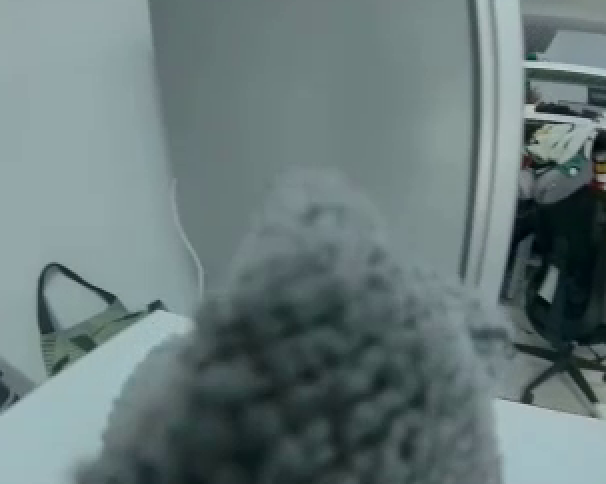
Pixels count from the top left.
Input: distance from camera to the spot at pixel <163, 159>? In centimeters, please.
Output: 62.9 cm
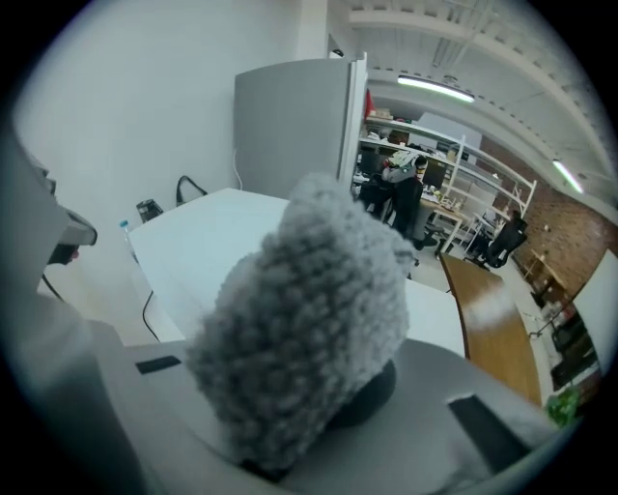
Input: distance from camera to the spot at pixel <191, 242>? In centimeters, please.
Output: 20.8 cm
